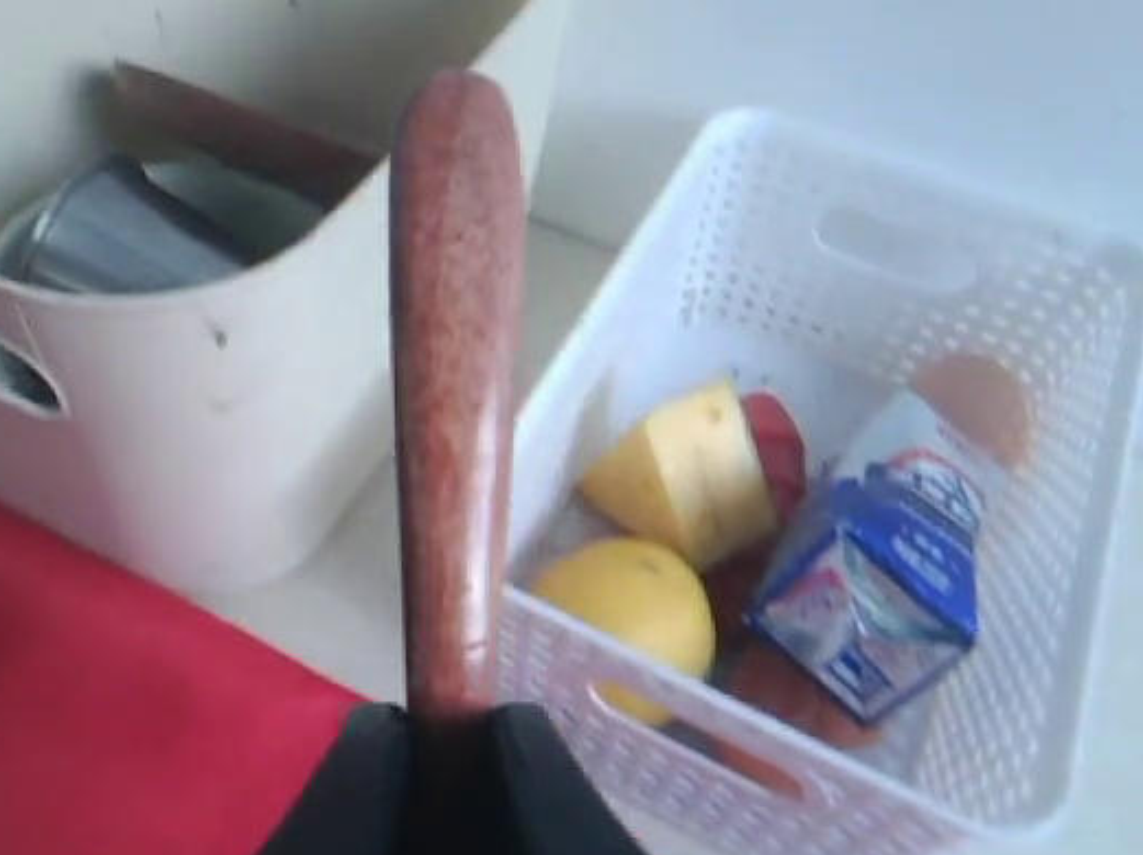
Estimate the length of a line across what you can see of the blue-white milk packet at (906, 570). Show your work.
Real size ≈ 6.1 cm
Edges: (814, 488), (977, 634)
Apparent size = √((977 - 814)² + (634 - 488)²) = 219 px
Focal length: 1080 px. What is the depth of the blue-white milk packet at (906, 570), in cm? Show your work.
Distance from the camera = focal length × real size / apparent size = 1080 × 6.1 / 219 = 30.1 cm
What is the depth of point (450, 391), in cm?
9.0
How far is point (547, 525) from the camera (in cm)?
35.8
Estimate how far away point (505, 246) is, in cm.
9.0
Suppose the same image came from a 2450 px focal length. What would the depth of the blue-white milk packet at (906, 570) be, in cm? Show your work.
Distance from the camera = focal length × real size / apparent size = 2450 × 6.1 / 219 = 68.2 cm
